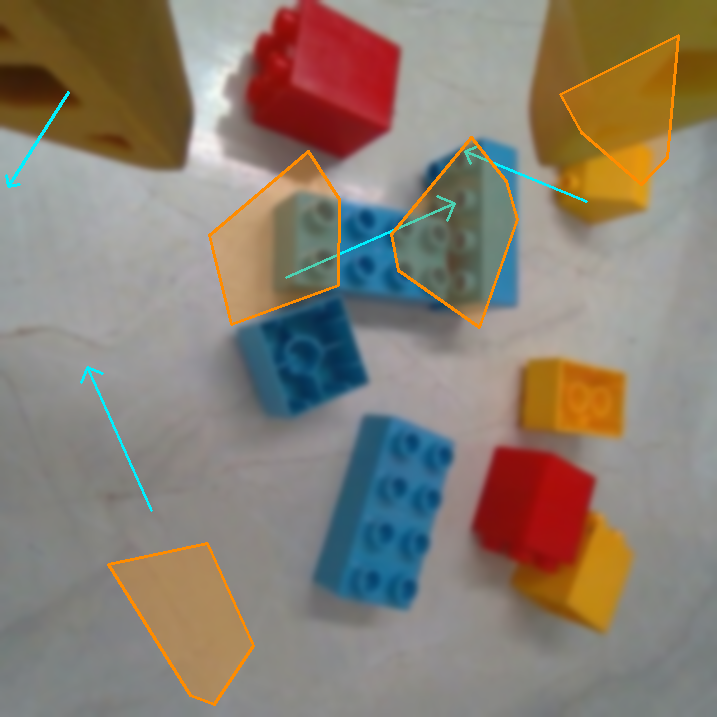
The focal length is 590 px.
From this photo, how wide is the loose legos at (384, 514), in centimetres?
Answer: Approx. 3.6 centimetres.
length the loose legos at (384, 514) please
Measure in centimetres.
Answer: Approx. 6.3 centimetres.
